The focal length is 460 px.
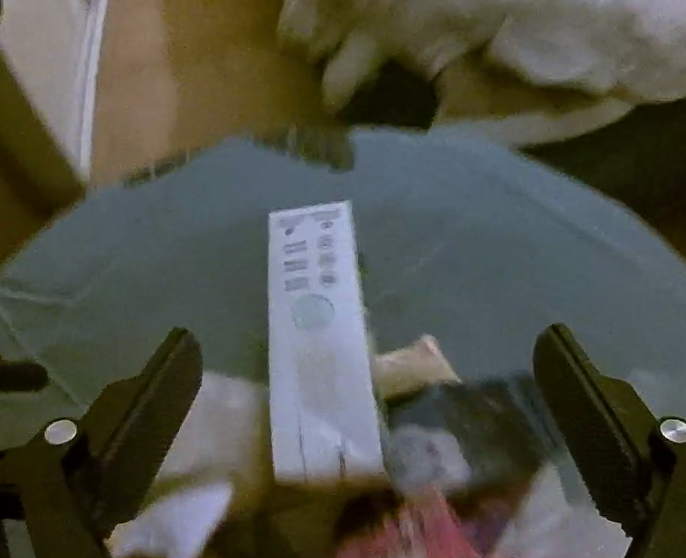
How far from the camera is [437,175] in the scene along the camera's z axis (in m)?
0.279

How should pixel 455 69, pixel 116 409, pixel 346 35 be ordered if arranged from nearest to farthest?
pixel 116 409 → pixel 455 69 → pixel 346 35

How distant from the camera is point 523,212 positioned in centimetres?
27.0

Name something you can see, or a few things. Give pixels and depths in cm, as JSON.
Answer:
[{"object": "white box", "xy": [323, 346], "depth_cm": 18.3}]

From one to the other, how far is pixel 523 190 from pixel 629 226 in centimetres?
8.0

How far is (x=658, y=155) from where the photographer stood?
21.60 inches

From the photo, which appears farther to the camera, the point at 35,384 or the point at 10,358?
the point at 10,358

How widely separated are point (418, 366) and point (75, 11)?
1.399 metres

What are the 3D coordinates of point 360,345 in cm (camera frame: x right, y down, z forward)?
(0.7, 2.6, 18.0)

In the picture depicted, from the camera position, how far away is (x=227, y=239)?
264mm

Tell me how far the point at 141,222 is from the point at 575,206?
275mm

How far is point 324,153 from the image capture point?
0.935 feet

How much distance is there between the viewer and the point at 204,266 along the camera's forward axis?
0.848 ft

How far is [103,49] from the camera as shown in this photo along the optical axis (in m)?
1.118

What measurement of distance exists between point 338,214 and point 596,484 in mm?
168

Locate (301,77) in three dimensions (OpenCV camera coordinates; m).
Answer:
(-0.104, -0.482, 1.042)

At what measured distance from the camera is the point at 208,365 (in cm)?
24.0

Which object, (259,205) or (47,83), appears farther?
(47,83)
